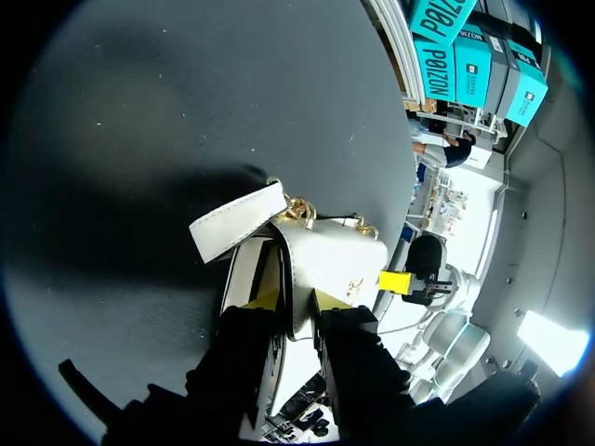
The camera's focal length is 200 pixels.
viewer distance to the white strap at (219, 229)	8.5 centimeters
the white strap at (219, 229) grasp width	1.8 centimeters
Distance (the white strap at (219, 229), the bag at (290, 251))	3.7 centimeters
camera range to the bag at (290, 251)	10.0 centimeters
